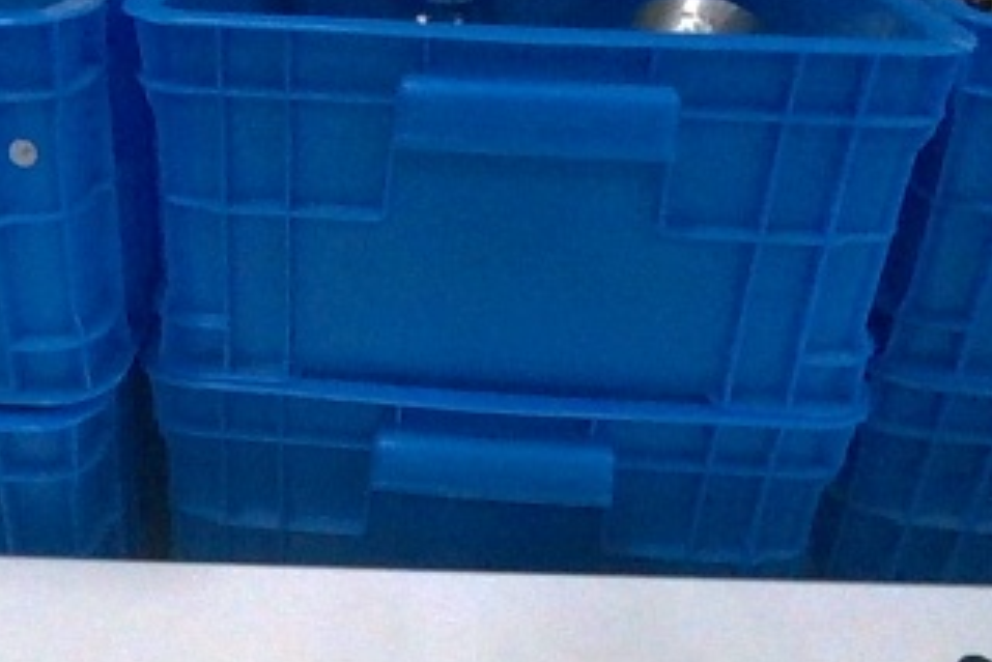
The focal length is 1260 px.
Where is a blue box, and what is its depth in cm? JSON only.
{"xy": [555, 203], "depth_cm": 49.4}
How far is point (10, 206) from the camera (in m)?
0.477
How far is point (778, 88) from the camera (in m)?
0.462
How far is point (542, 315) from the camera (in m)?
0.522
